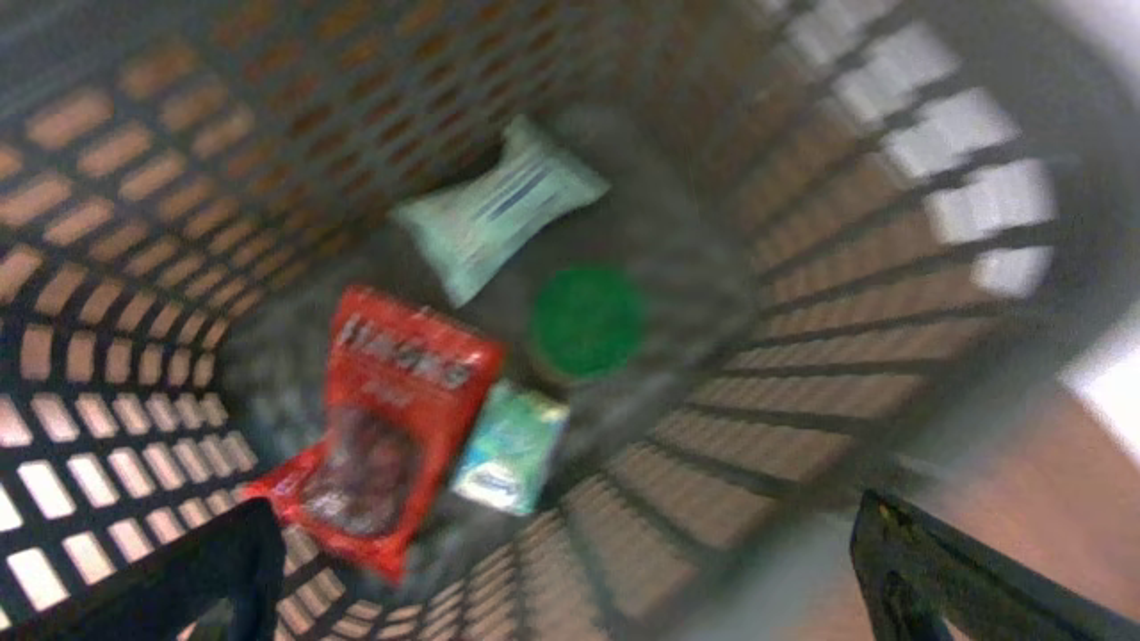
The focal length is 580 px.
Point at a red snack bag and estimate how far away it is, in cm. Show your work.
Location: (414, 367)
Edges: (319, 541), (433, 313)
Size in the image = √((433 − 319)² + (541 − 313)²) = 255 px
True size ≈ 15.8 cm
Distance = focal length × true size ÷ size in the image = 580 × 15.8 ÷ 255 = 35.9 cm
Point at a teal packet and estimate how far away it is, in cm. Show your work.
Location: (501, 474)
Edges: (488, 505), (533, 393)
Size in the image = √((533 − 488)² + (505 − 393)²) = 121 px
True size ≈ 7.7 cm
Distance = focal length × true size ÷ size in the image = 580 × 7.7 ÷ 121 = 36.9 cm
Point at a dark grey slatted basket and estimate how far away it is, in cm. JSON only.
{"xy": [864, 152], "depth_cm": 28.2}
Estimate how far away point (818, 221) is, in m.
0.332
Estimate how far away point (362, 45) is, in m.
0.270
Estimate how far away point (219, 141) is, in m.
0.263
